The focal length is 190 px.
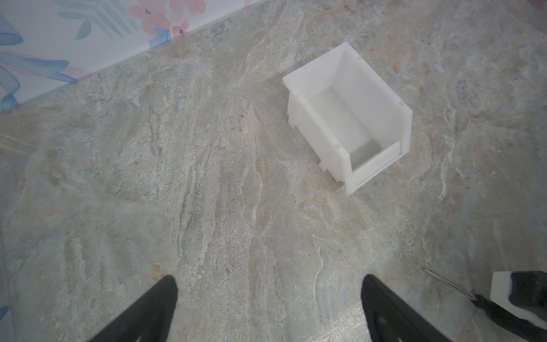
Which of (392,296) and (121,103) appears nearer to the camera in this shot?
(392,296)

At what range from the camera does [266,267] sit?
0.274 m

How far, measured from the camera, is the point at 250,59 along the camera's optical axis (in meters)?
0.374

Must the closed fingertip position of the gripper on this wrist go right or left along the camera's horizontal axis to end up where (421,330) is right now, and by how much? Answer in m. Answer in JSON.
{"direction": "right", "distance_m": 0.049}

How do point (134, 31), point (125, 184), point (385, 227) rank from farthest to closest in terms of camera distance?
point (134, 31), point (125, 184), point (385, 227)

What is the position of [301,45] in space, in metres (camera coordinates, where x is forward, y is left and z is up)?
(0.381, -0.063, 0.236)

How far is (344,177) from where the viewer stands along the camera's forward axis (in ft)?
0.853

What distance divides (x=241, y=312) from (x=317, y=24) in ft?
1.642

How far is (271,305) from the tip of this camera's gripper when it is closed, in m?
0.205

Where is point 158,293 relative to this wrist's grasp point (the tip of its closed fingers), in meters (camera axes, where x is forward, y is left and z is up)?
(-0.017, 0.046, 0.004)

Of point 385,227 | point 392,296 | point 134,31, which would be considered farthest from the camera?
point 134,31

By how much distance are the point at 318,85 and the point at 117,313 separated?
43.4 cm

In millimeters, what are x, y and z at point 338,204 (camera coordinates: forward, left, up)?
(296, -106, -48)

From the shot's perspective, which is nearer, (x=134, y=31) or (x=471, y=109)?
(x=471, y=109)

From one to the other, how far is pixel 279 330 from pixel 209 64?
43.1 cm

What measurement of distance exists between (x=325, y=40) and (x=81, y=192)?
0.503m

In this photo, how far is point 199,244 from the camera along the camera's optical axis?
0.932 feet

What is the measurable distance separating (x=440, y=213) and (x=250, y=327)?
1.037ft

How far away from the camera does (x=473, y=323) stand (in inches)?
9.89

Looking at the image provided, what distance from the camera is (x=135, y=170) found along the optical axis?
316mm

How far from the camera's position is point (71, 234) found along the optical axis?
289mm

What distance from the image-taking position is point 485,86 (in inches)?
13.60

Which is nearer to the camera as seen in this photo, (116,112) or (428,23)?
(116,112)

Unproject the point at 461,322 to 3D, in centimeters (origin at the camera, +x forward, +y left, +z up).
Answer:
(25.2, -25.3, -18.5)

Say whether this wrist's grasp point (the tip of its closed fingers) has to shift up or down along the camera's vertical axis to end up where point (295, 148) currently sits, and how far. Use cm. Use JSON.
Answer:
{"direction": "up", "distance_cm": 8.7}

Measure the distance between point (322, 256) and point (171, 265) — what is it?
21.9 cm

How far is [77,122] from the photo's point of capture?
0.344 m
